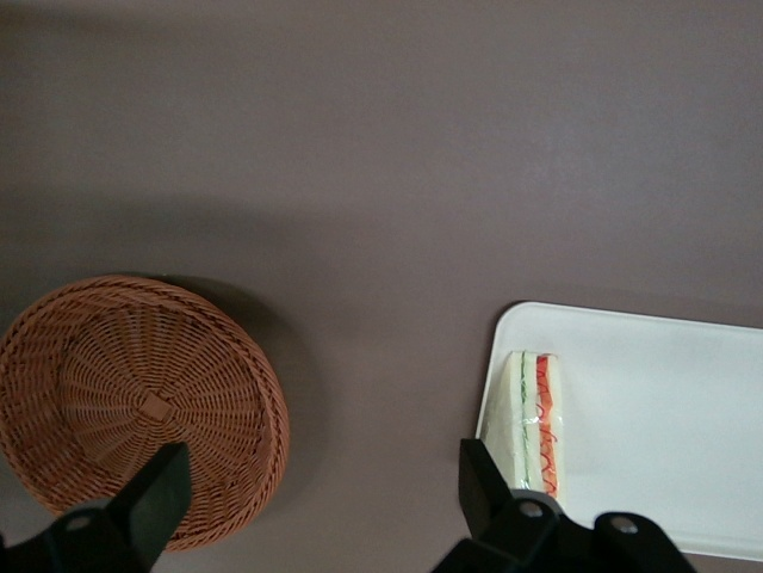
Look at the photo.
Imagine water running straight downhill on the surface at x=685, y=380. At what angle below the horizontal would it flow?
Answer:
About 0 deg
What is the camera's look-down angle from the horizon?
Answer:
About 77 deg
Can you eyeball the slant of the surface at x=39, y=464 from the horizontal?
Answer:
About 59 deg
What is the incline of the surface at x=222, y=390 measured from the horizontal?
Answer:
About 6 deg
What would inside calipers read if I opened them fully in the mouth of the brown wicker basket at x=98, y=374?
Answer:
About 263 millimeters
